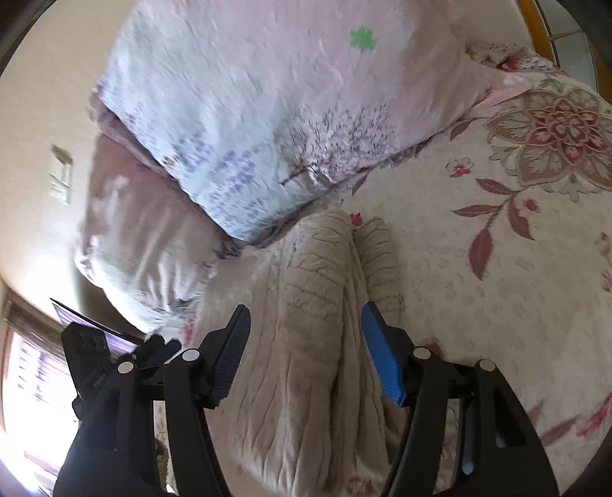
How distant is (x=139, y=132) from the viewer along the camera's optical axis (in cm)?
23.1

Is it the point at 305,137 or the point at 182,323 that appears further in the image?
the point at 182,323

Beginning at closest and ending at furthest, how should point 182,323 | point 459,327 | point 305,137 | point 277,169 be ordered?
point 459,327 → point 305,137 → point 277,169 → point 182,323

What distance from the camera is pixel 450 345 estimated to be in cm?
12.3

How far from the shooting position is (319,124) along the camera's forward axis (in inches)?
7.79

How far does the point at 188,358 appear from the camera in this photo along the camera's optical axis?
70mm

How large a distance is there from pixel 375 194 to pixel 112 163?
15.20 inches

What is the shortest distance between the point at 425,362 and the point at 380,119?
0.200m

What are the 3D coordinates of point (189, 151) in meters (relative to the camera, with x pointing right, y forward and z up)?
(-0.136, 0.236, 0.114)

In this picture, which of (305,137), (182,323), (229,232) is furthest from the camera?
(182,323)

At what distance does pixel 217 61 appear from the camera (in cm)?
15.5

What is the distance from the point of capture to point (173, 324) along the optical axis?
0.488 metres

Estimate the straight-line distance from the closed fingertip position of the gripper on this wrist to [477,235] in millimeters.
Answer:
135

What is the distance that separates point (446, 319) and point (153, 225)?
15.45 inches

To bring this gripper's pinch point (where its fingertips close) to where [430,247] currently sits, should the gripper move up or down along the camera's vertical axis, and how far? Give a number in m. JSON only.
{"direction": "up", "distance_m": 0.038}

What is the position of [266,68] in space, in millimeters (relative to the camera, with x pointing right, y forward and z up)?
(-33, 158, 157)

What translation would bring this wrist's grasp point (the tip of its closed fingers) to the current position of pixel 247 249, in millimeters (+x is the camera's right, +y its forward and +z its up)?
(-87, 211, 36)

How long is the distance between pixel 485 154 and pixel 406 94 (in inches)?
3.60

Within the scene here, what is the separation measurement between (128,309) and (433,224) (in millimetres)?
603

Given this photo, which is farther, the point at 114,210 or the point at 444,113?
the point at 114,210

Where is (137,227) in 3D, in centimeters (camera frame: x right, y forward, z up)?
(-27.2, 31.1, 3.4)

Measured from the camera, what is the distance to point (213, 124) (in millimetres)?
205

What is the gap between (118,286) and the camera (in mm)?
367

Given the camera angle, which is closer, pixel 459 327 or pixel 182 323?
pixel 459 327

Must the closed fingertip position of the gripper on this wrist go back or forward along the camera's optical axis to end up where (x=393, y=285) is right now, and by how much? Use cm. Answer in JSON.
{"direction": "forward", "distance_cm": 4.4}

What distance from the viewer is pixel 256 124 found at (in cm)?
20.0

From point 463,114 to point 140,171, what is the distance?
0.432 meters
